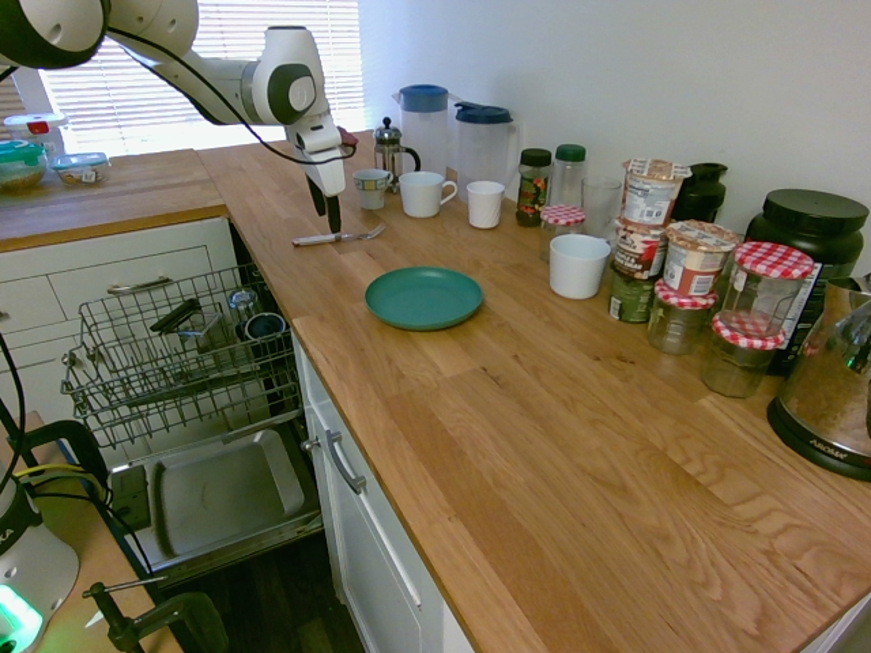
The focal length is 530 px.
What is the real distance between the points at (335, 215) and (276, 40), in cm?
30.1
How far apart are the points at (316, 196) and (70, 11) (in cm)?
62.9
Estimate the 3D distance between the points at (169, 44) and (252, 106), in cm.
19.4
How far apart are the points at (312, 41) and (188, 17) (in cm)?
28.3
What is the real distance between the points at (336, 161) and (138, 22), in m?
0.37
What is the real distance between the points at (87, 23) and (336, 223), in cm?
57.5
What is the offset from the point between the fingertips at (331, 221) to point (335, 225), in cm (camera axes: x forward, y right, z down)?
-4.7, 1.7, 1.7
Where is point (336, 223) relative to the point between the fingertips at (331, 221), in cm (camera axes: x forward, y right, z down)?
-4.7, 2.0, 1.5
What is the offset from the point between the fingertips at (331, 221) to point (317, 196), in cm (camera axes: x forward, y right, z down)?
0.1, -2.8, -4.9
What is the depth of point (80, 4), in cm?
43.2
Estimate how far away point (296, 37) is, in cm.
81.1
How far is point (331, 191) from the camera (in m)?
0.91
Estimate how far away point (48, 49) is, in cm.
43.0
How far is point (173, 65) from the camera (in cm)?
72.1
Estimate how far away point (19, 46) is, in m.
0.42
